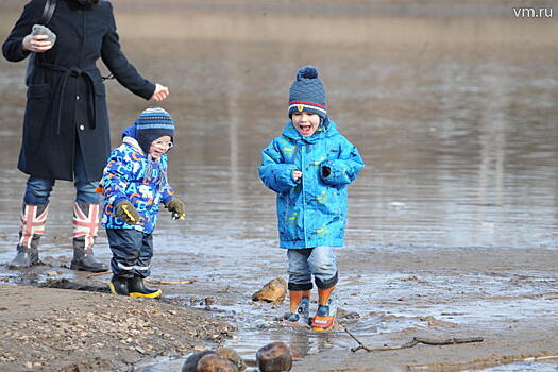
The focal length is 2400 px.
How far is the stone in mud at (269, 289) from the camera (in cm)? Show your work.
Edge pixels: (253, 293), (286, 293)
Physical span ≈ 20.3 cm
Span in pixels = 286 - 253 = 33 px
Depth = focal length × physical span / span in pixels = 2400 × 20.3 / 33 = 1476.4 cm
